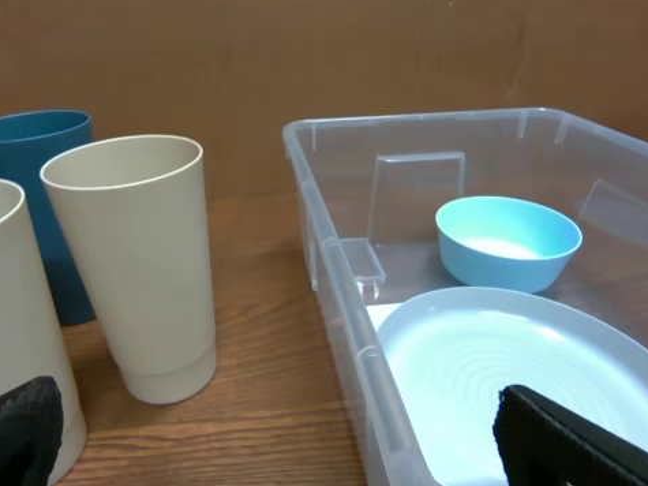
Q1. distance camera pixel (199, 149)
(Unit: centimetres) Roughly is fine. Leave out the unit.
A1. 26

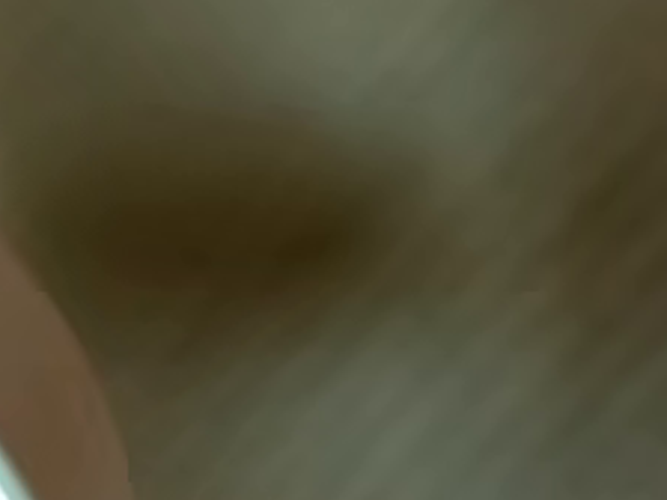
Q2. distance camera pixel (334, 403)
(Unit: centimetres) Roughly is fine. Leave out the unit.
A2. 25

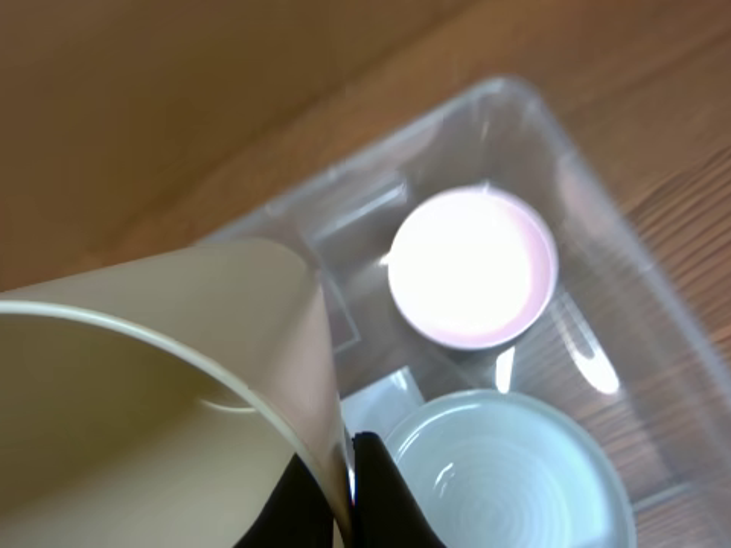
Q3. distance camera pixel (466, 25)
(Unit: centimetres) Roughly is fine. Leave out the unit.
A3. 49

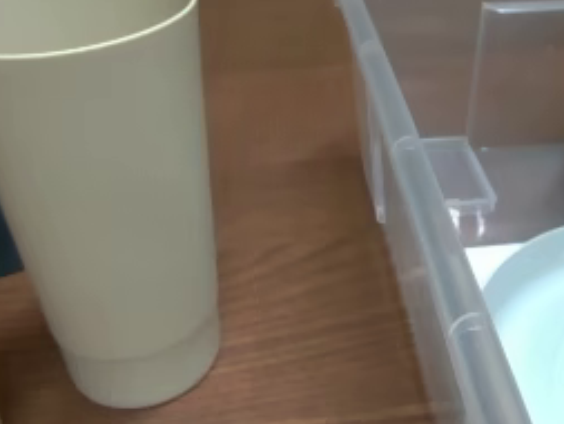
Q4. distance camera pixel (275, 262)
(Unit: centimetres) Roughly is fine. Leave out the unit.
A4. 40

